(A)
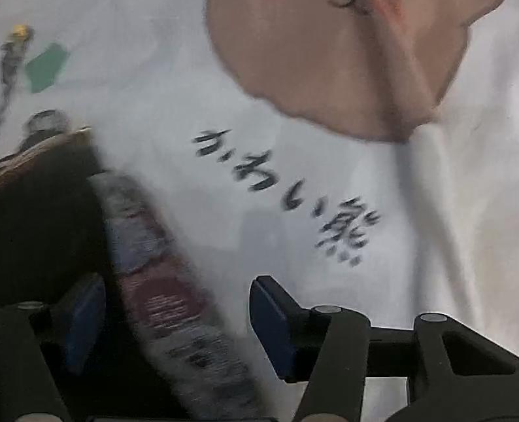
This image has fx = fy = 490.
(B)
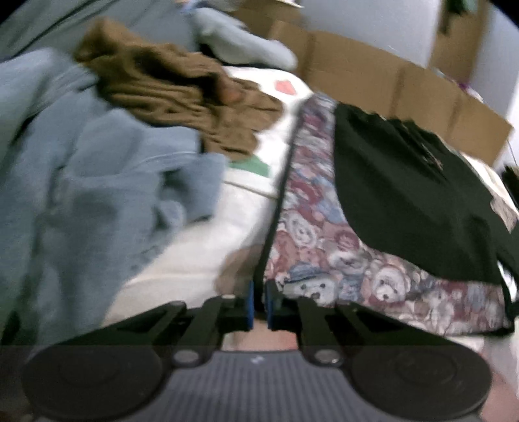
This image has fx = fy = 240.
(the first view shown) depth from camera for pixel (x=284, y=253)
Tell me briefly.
19.9cm, roughly.
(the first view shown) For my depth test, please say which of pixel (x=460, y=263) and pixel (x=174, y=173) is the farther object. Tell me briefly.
Pixel (x=174, y=173) sits farther back.
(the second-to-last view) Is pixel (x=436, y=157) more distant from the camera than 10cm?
Yes
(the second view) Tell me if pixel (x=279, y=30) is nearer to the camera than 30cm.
No
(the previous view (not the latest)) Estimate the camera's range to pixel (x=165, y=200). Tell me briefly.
I'd say 23.3cm.
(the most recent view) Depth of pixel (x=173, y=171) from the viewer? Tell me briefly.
It's about 21.2cm away.
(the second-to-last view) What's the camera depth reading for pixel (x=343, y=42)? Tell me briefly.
It's about 22.8cm away.
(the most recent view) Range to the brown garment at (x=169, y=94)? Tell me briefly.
It's roughly 21.4cm from the lens.
